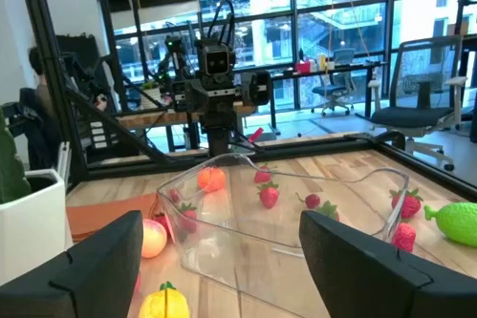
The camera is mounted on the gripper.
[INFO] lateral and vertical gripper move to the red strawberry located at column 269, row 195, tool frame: right by 92 mm, then down by 143 mm
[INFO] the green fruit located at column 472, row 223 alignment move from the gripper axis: right by 304 mm, then down by 126 mm
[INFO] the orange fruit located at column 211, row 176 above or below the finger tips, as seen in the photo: above
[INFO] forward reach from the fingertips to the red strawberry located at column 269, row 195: 334 mm
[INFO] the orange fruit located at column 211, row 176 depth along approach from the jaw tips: 370 mm
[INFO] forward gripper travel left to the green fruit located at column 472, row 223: 218 mm
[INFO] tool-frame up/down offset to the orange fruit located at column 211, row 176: down by 126 mm
